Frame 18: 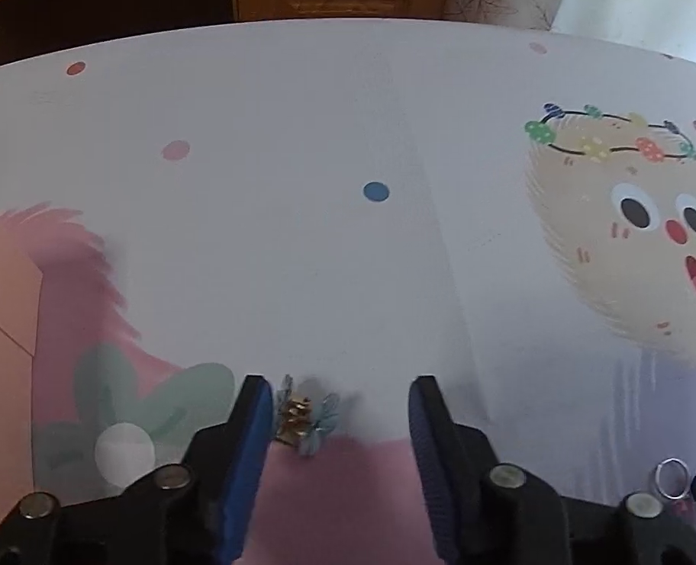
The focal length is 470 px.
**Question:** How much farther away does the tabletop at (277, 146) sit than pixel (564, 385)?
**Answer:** 0.048 metres

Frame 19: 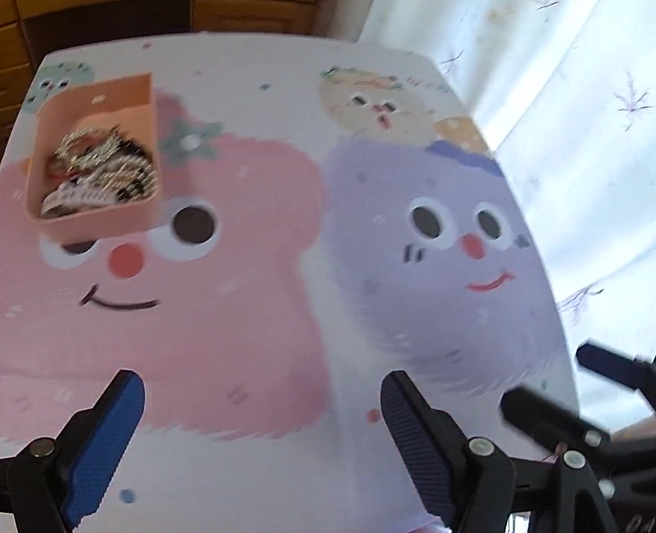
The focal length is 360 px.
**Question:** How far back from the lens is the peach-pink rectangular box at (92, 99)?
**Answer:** 0.317 metres

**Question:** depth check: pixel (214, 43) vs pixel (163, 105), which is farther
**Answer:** Pixel (214, 43)

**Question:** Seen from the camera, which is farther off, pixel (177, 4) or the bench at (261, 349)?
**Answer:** Pixel (177, 4)

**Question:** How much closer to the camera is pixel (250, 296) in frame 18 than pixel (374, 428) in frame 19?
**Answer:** 0.128 metres

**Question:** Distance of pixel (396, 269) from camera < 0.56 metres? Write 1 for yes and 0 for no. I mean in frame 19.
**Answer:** 1

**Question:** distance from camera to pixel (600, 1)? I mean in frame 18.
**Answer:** 0.346 metres

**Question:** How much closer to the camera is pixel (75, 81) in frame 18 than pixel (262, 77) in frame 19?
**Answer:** 0.213 metres

